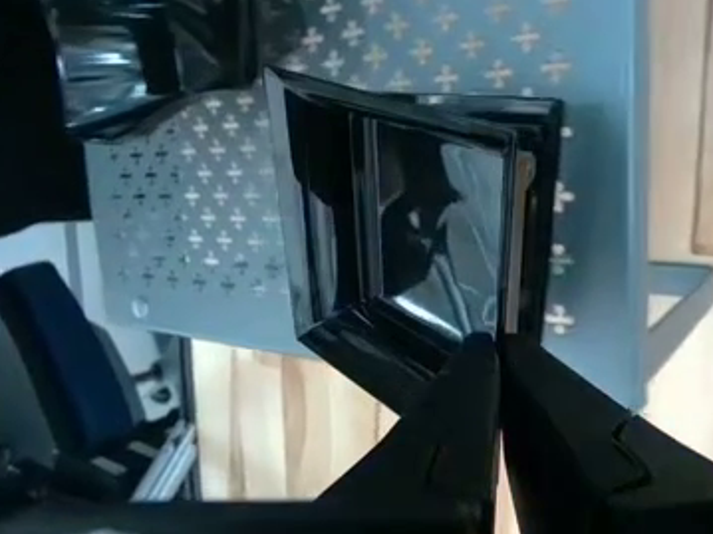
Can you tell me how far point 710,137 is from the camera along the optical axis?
0.264 meters

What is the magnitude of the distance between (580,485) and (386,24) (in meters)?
0.151

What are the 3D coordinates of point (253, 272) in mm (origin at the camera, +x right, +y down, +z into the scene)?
(-35, 2, 232)

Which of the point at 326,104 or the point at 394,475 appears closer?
the point at 394,475

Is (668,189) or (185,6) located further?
(668,189)

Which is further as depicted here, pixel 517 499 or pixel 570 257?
pixel 570 257

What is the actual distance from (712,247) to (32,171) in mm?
690

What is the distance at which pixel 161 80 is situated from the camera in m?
0.218

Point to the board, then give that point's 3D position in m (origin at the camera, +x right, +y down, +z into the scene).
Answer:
(136,4), at (-0.071, -0.086, 0.220)

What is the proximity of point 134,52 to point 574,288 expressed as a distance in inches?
6.23

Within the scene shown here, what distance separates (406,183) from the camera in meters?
0.147

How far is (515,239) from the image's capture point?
12.4cm

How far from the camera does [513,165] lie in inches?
4.85

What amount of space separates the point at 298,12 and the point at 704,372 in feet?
0.764

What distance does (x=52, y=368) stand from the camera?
4.355 ft

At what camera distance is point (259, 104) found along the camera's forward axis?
0.719ft

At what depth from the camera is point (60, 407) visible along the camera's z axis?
1.309 m

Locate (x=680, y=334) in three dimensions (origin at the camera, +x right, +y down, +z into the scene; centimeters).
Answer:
(10.9, 2.3, 20.5)

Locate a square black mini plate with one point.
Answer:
(412, 221)
